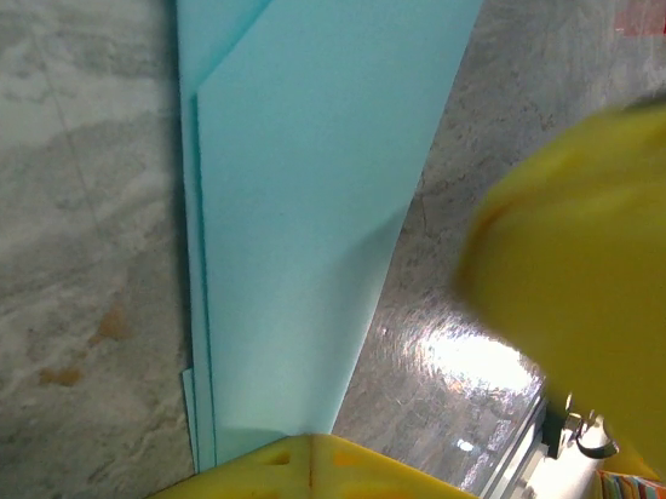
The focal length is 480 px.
Distance from the end of the fingers to the light blue paper sheet seen at column 314, row 95, please.
Options: 43 mm | 17 mm | 27 mm | 67 mm
Answer: 67 mm
